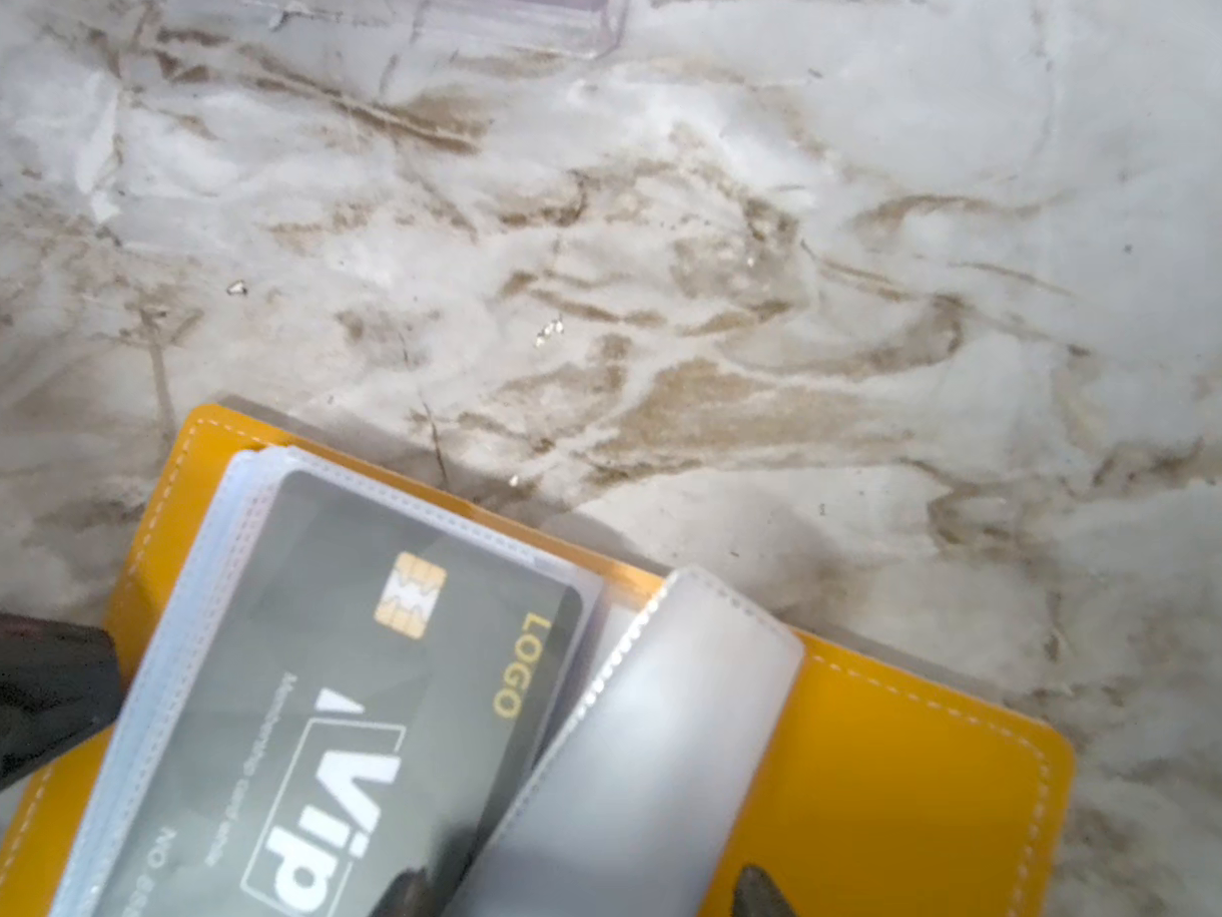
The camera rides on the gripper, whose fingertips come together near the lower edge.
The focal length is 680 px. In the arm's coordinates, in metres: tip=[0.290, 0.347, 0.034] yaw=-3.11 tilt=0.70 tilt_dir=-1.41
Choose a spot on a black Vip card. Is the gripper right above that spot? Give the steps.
Black Vip card: pixel (359, 726)
Spot straight below the gripper: (575, 906)
Gap right in the image ≈ -0.034 m
Gap up in the image ≈ 0.022 m
Image right, in the arm's axes = (cos(yaw), sin(yaw)) = (cos(-3.11), sin(-3.11)) = (-1.000, -0.032)
Image up, in the arm's axes = (-sin(yaw), cos(yaw)) = (0.032, -1.000)
Move = gap right * image right + gap up * image up = -0.034 * (-1.000, -0.032) + 0.022 * (0.032, -1.000) = (0.035, -0.021) m
Goal = tip + move = (0.290, 0.347) + (0.035, -0.021) = (0.325, 0.326) m
Distance to move = sqrt(0.035^2 + (-0.021)^2) = 0.041 m
Lined up (within 0.02 m)? 0.041 >= 0.02, so no
